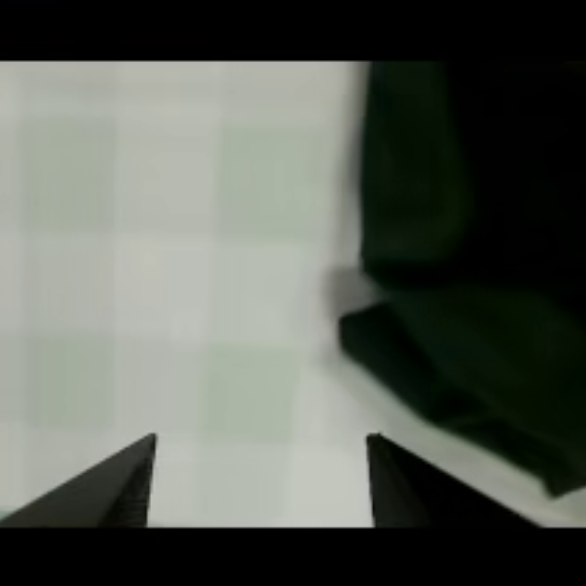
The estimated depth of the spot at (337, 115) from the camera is 24.1 centimeters.
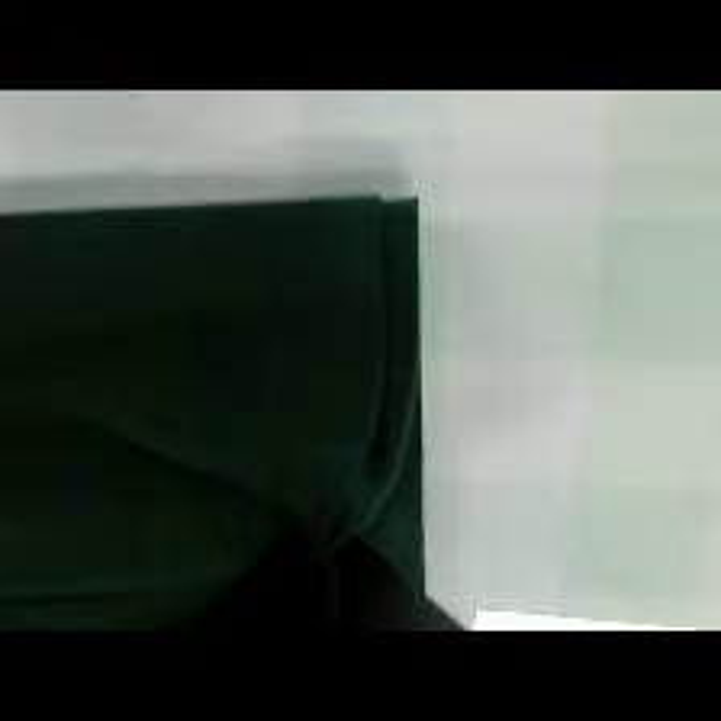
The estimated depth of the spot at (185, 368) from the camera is 21.9 centimeters.
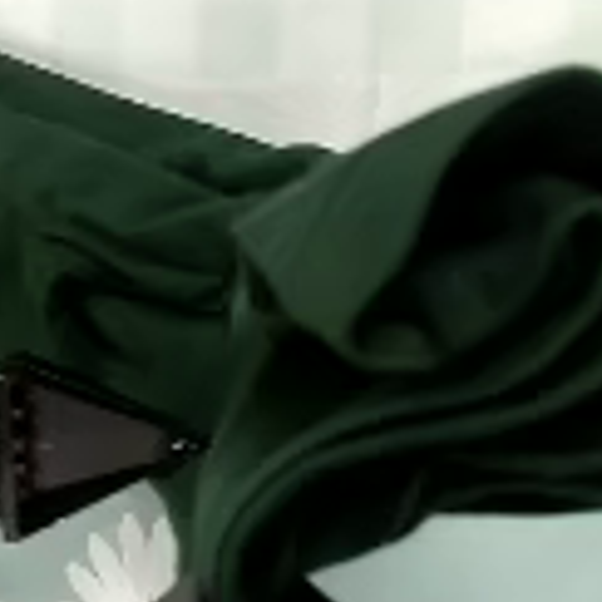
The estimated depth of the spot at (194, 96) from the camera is 48.6 centimeters.
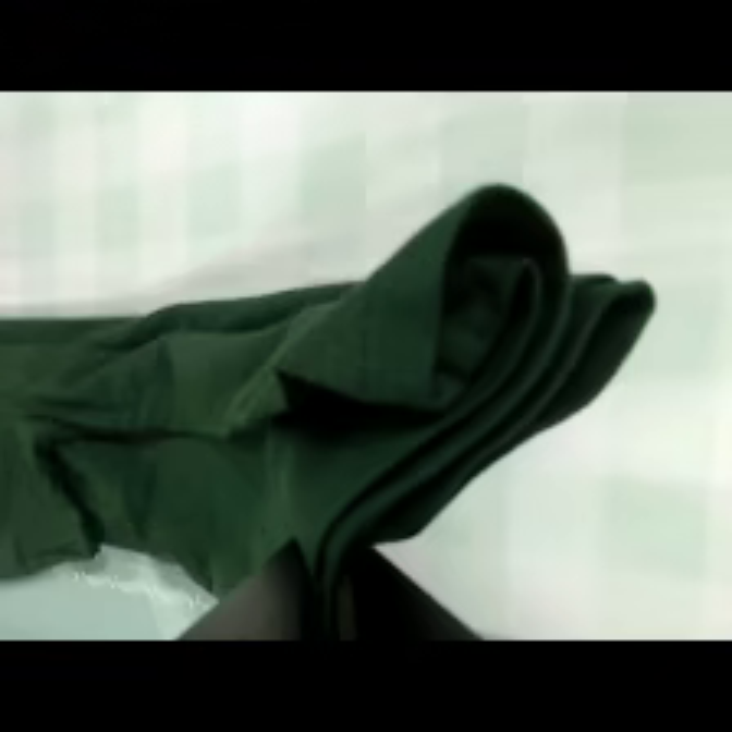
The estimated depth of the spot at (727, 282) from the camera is 27.1 centimeters.
